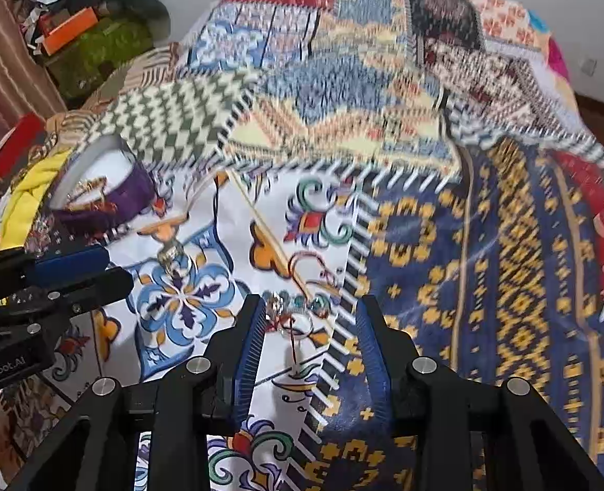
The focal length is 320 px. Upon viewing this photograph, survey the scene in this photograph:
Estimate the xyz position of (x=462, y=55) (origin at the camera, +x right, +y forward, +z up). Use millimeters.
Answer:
(271, 418, 315)

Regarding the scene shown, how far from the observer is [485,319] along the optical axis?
139 millimetres

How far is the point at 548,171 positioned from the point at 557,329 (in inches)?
4.35

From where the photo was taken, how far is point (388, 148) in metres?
0.202

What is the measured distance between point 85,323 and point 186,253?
0.306 feet

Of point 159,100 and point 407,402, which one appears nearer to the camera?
point 407,402

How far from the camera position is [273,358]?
16.4 centimetres

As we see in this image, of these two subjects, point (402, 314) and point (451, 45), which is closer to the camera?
point (402, 314)

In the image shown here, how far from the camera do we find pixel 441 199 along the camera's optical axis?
17.7 cm

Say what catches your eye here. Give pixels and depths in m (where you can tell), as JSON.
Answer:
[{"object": "rings", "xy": [172, 255]}, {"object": "box", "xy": [110, 190], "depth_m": 0.214}]

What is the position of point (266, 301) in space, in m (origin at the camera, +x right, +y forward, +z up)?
(-0.021, 0.188, -0.033)

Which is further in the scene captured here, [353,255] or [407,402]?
[353,255]

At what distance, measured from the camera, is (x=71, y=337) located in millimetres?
178

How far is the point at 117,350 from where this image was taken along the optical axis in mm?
174

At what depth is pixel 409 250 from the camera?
175mm

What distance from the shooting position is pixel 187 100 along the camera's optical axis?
284mm

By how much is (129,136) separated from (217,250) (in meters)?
0.199

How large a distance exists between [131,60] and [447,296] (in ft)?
3.970
